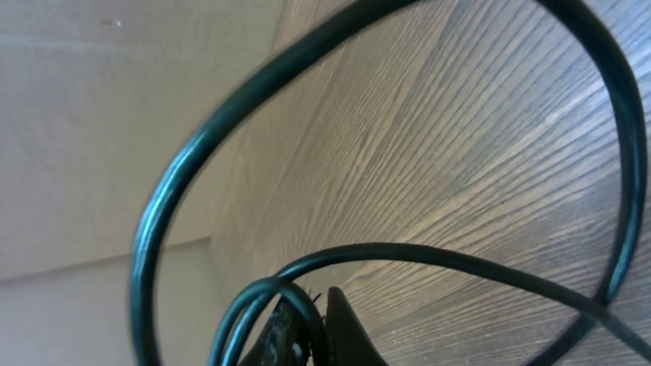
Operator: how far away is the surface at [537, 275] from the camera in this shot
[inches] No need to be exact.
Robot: 10 in
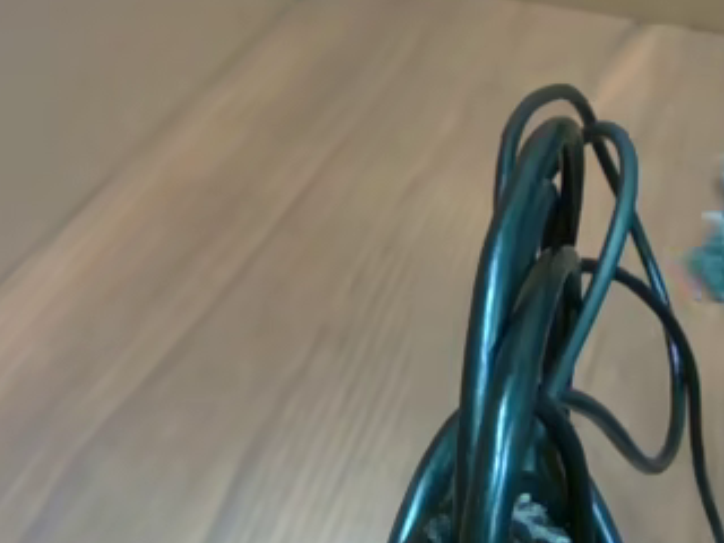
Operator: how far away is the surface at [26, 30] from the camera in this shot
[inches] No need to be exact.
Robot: 23 in
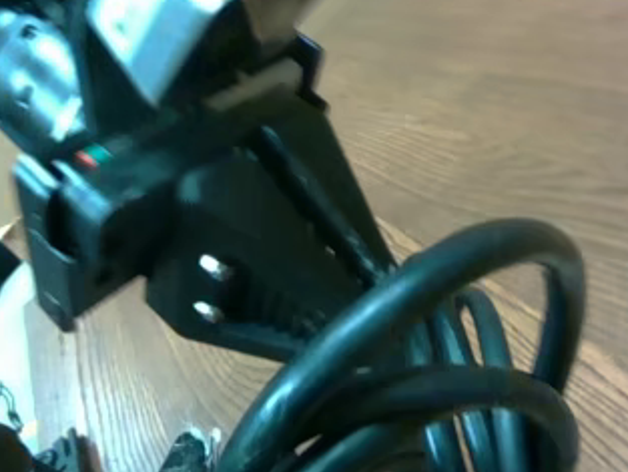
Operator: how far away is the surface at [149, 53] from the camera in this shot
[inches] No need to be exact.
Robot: 5 in
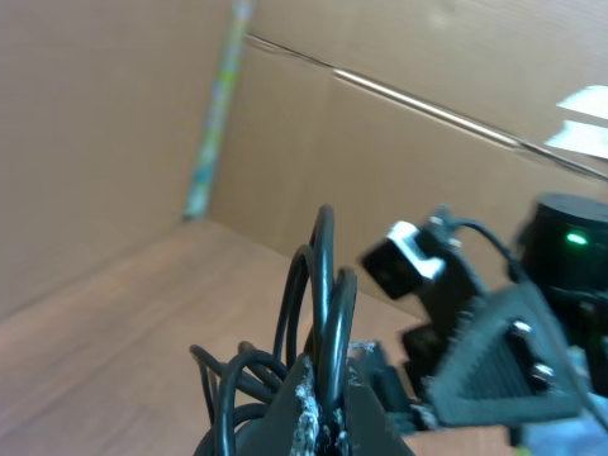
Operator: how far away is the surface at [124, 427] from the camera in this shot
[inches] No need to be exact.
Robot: 21 in
